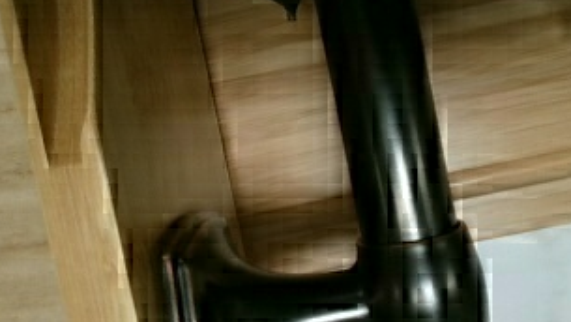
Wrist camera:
Prompt: Quick check: how far is the spot at pixel (x=272, y=73) from the black bar handle at (x=373, y=90)? Answer in a sentence.
Response: As the crow flies, the spot at pixel (x=272, y=73) to the black bar handle at (x=373, y=90) is 8.7 cm.

Prompt: Quick check: how far is the spot at pixel (x=506, y=150) from the spot at pixel (x=468, y=45)? Answer in a sentence.
Response: As the crow flies, the spot at pixel (x=506, y=150) to the spot at pixel (x=468, y=45) is 3.8 cm.

Prompt: Quick check: how far is the spot at pixel (x=204, y=98) from the spot at pixel (x=289, y=141)? Answer in a sentence.
Response: As the crow flies, the spot at pixel (x=204, y=98) to the spot at pixel (x=289, y=141) is 3.2 cm.

Prompt: Quick check: how far is the spot at pixel (x=291, y=75) from the spot at pixel (x=291, y=251)? Answer in a sentence.
Response: As the crow flies, the spot at pixel (x=291, y=75) to the spot at pixel (x=291, y=251) is 6.1 cm.

Prompt: What depth would a depth sensor at the camera report for the black bar handle at (x=373, y=90)? Answer in a sentence.
Response: The distance from the camera to the black bar handle at (x=373, y=90) comes out to 11.5 cm.

Prompt: Tell me the distance from the viewpoint to the spot at pixel (x=506, y=150). Tell me briefly.
Response: The depth of the spot at pixel (x=506, y=150) is 19.3 cm.

